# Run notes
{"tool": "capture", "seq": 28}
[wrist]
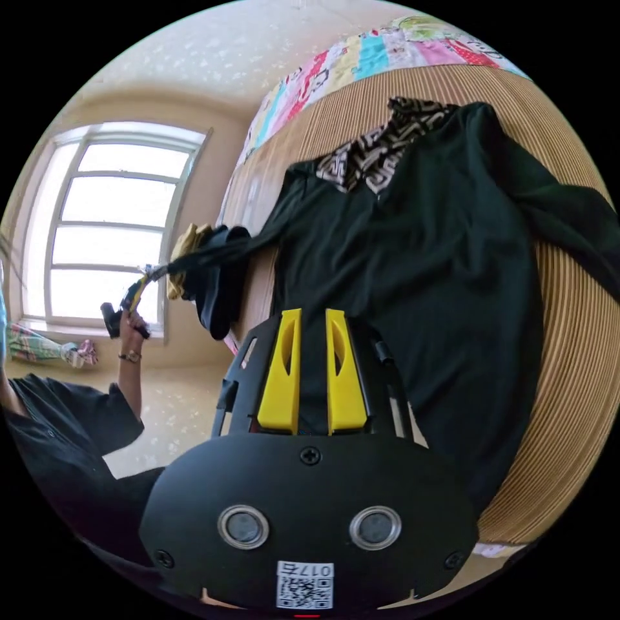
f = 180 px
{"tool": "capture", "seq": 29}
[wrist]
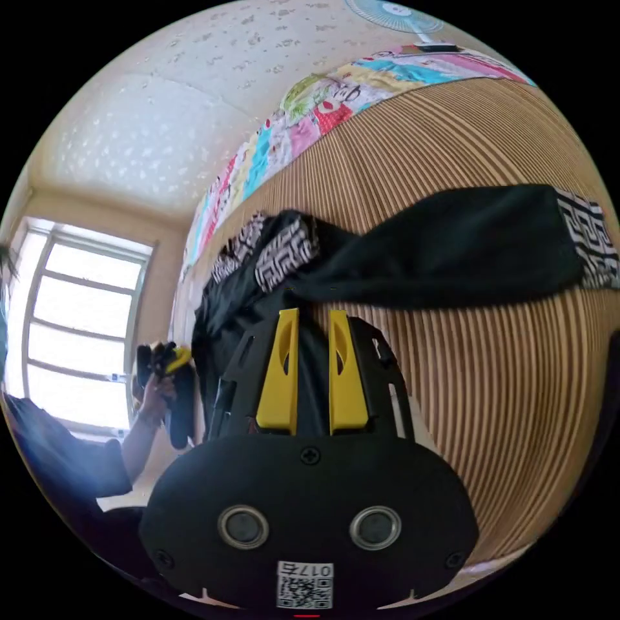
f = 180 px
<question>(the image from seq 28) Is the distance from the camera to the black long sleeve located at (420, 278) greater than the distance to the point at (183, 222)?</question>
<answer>no</answer>
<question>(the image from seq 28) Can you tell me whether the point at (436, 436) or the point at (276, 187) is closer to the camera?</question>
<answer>the point at (436, 436)</answer>
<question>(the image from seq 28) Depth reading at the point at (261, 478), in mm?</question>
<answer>38 mm</answer>
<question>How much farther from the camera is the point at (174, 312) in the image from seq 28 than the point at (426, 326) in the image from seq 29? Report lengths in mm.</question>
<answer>1176 mm</answer>
